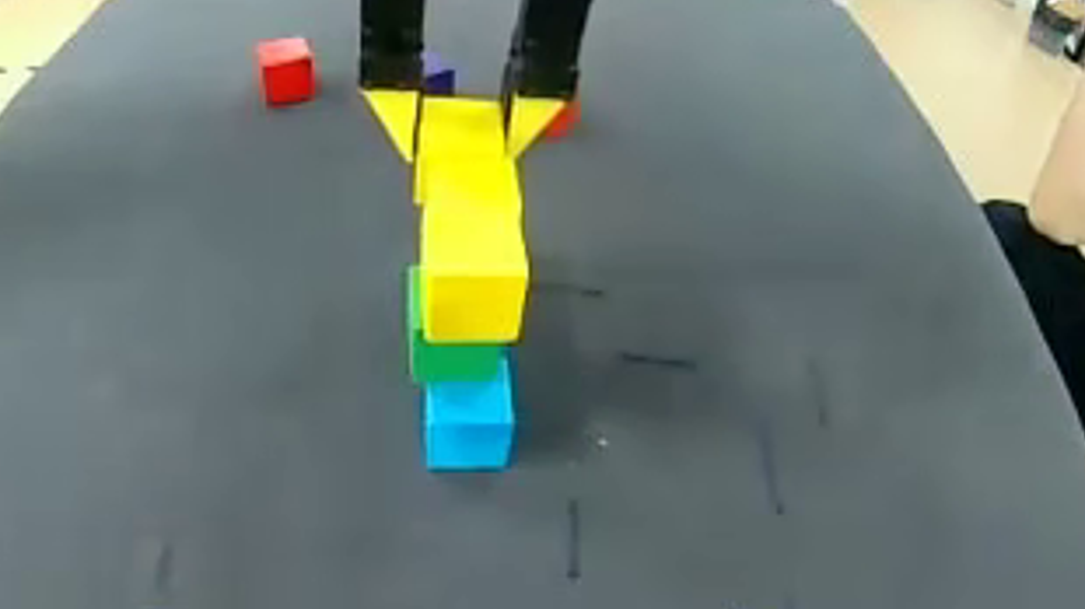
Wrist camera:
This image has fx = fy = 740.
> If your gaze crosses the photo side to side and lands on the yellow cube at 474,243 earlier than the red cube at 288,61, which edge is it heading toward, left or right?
Left
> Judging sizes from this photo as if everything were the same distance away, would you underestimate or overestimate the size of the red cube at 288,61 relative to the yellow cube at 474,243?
Underestimate
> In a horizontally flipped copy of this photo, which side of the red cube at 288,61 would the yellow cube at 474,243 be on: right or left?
Left
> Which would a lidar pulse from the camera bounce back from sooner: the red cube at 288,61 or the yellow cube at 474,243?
The yellow cube
